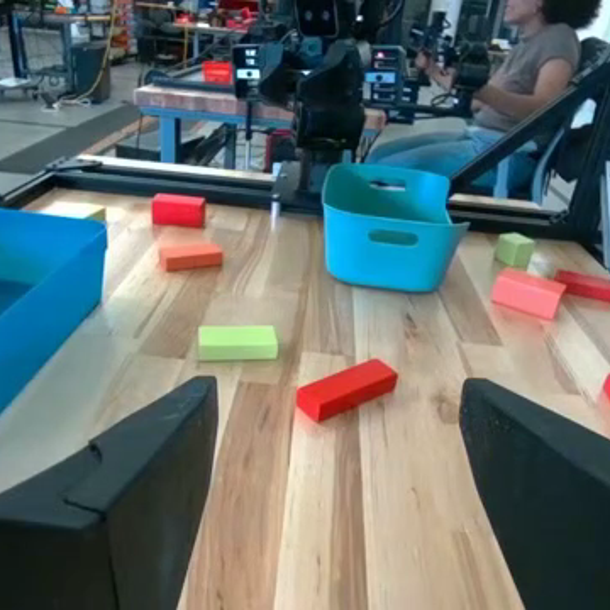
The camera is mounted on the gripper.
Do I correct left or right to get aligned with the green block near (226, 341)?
Left.

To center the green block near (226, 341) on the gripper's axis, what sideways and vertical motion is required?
68 millimeters to the left, then 113 millimeters down.

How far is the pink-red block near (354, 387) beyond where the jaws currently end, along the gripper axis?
247 millimeters.

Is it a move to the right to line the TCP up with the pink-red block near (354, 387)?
Yep.

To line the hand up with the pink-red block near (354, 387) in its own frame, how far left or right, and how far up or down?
27 millimeters to the right, then 127 millimeters down.

